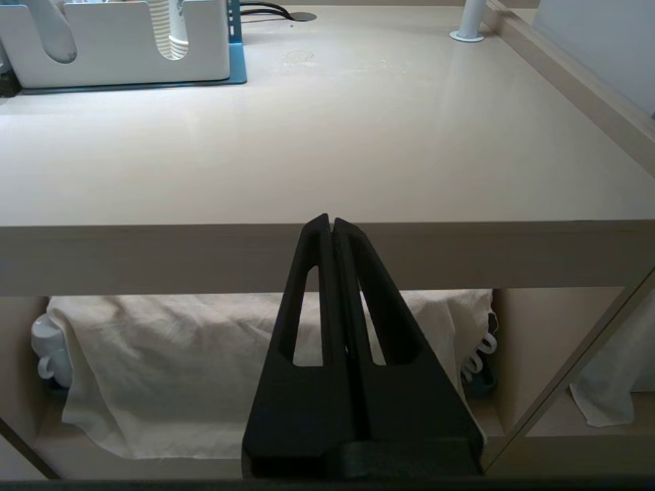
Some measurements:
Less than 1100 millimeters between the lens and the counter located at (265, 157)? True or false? True
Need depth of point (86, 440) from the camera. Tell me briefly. Depth: 709 millimeters.
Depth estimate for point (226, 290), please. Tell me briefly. Depth: 442 millimeters.
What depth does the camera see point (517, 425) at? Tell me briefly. The camera is 750 millimeters from point (517, 425).
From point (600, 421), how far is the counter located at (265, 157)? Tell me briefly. My estimate is 758 millimeters.
